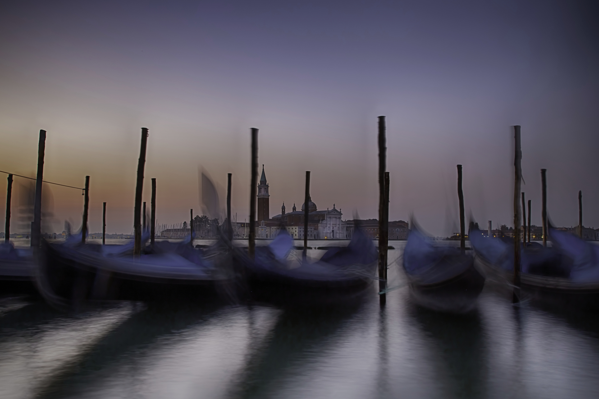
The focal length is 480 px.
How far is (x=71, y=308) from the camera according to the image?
25.8ft

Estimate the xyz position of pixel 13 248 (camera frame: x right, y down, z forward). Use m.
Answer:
(-7.53, 1.30, 12.63)

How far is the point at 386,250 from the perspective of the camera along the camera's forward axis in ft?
26.2

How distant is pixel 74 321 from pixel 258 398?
4308 millimetres

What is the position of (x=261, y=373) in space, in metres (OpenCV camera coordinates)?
(-0.36, 1.65, 4.56)

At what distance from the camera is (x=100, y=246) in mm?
16705

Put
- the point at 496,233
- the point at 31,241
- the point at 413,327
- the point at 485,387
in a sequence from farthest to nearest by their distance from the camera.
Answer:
1. the point at 496,233
2. the point at 31,241
3. the point at 413,327
4. the point at 485,387

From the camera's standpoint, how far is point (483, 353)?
211 inches

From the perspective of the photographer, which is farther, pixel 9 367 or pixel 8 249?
pixel 8 249

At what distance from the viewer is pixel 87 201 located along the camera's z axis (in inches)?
645

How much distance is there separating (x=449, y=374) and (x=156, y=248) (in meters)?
10.4

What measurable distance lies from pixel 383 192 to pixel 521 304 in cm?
340

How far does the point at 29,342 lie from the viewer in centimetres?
568

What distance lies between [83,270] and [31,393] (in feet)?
12.5

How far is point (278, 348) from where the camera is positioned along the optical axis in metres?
5.52

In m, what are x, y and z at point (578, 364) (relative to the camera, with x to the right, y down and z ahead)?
(2.92, 1.72, 5.02)

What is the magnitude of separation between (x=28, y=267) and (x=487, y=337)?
8.11 meters

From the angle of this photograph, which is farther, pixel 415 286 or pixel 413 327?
pixel 415 286

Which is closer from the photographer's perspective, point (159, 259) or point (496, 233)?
point (159, 259)

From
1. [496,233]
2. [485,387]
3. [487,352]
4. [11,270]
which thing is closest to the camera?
[485,387]

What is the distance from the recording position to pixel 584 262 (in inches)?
326

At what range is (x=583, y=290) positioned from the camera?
7.32 metres

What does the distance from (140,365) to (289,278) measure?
11.8 feet
